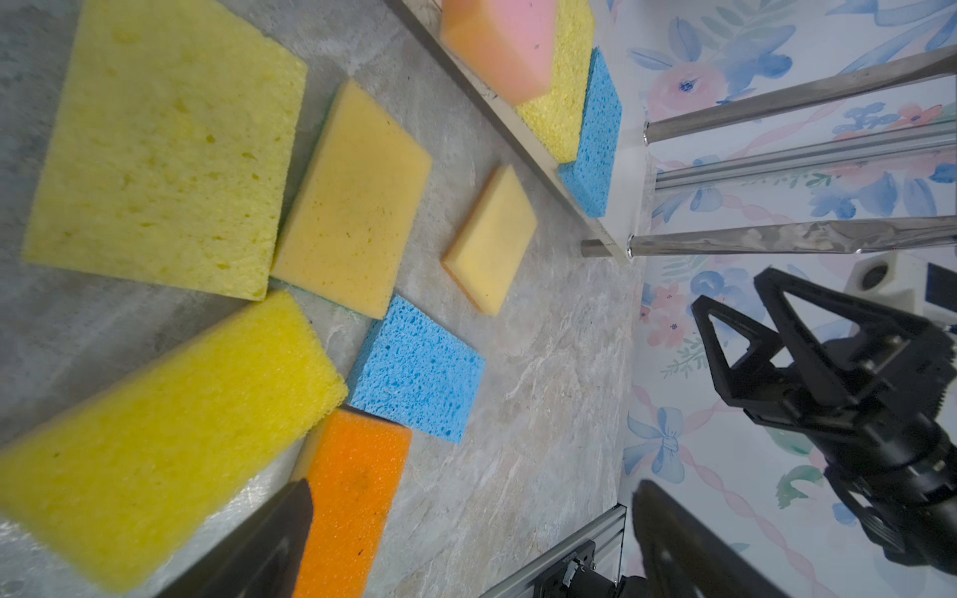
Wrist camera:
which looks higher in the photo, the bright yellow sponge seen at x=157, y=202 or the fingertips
The bright yellow sponge seen at x=157, y=202
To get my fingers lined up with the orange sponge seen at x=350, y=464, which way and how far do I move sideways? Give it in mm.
Left: 72 mm
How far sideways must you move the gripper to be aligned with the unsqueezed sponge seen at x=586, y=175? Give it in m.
Right: 0.108 m
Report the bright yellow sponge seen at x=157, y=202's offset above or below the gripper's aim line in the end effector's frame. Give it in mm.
Up: 62 mm
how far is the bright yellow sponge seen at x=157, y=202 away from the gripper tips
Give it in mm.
~164 mm
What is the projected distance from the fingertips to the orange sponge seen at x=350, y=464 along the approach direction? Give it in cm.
~8.3 cm
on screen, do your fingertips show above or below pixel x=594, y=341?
Below
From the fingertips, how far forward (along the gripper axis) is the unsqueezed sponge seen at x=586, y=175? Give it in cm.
~25.4 cm
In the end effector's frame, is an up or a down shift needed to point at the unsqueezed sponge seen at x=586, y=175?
Up
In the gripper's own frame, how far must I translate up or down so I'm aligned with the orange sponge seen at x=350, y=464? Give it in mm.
Down: 85 mm
